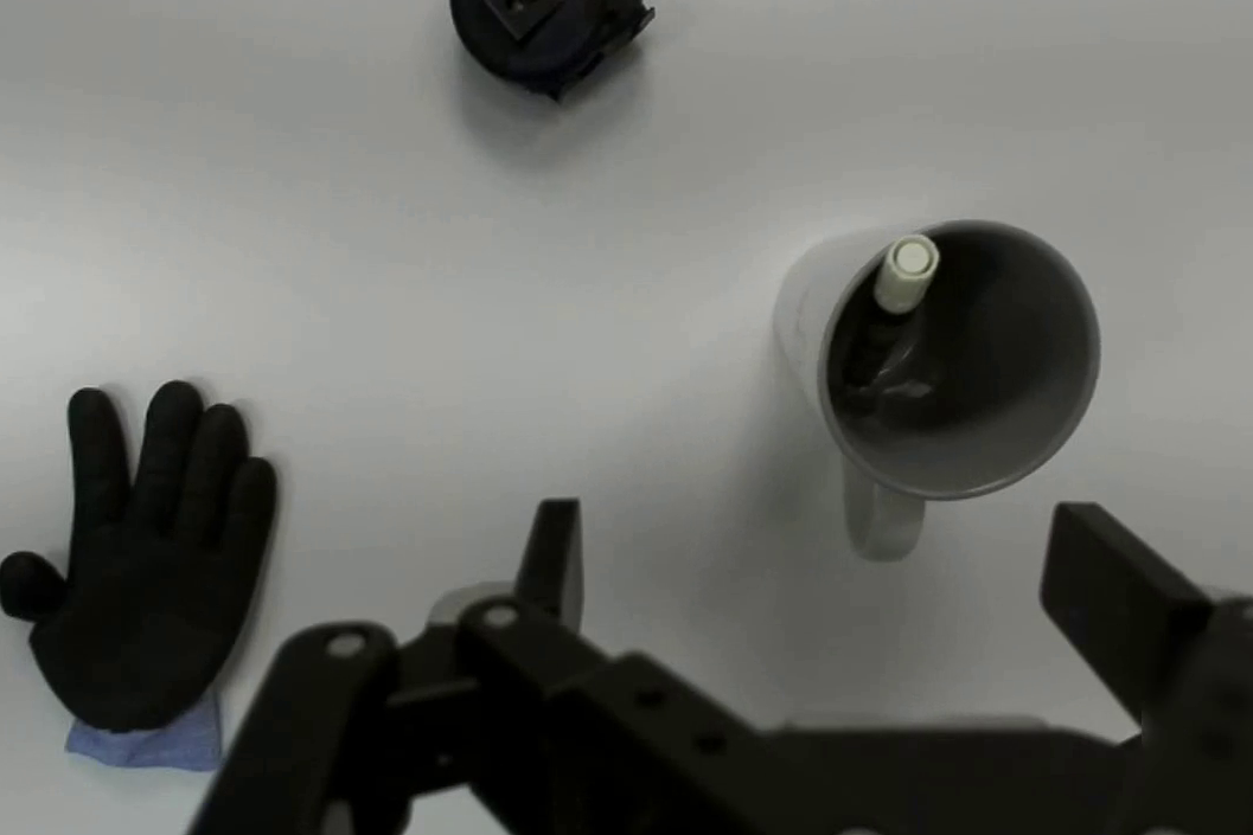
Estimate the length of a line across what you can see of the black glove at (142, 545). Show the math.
Physical size ≈ 14.9 cm
Opposite edges: (72, 711), (202, 406)
Size in pixels = sqrt((202 - 72)^2 + (711 - 406)^2) = 332 px
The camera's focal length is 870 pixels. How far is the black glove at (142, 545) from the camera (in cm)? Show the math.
Distance from the camera = focal length * physical size / size in pixels = 870 * 14.9 / 332 = 39.0 cm
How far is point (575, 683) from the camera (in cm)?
9.4
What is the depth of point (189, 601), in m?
0.38
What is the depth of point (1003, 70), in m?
0.36
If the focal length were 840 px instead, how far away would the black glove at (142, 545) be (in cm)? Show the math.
Distance from the camera = focal length * physical size / size in pixels = 840 * 14.9 / 332 = 37.7 cm
